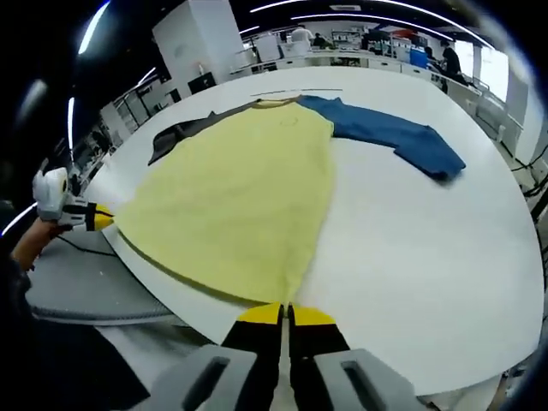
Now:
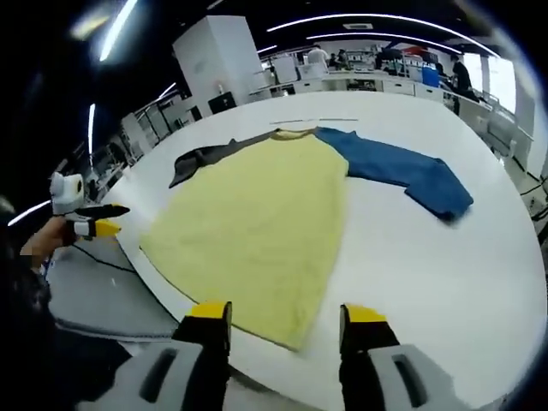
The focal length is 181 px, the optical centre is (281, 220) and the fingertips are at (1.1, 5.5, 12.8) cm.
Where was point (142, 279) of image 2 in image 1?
[123, 261]
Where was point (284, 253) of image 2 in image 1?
[267, 213]
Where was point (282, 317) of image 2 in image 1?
[267, 279]
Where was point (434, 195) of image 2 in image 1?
[425, 156]
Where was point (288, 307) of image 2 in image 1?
[274, 269]
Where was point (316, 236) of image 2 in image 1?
[302, 194]
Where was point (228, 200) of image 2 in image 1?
[207, 167]
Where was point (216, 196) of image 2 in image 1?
[195, 165]
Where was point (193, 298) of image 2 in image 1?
[171, 270]
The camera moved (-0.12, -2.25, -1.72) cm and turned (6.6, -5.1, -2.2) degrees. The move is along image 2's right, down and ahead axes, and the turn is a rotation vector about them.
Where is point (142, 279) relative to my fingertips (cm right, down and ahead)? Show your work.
Same point in image 1: (123, 261)
Lens distortion: too large to triangulate
Depth: about 22.3 cm
Right of the camera: about -23.1 cm
Down from the camera: about 9.9 cm
From the fingertips = (right, down, depth) - fingertips = (-23.1, 9.9, 22.3) - (1.1, 5.5, 12.8) = (-24.2, 4.4, 9.5) cm
Between the fingers? no
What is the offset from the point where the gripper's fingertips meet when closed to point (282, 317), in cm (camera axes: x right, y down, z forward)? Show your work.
Same point in image 1: (267, 279)
Lens distortion: too large to triangulate
Depth: about 14.6 cm
Right of the camera: about 0.0 cm
Down from the camera: about 8.7 cm
From the fingertips = (right, down, depth) - fingertips = (0.0, 8.7, 14.6) - (1.1, 5.5, 12.8) = (-1.1, 3.2, 1.8) cm
Between the fingers? no
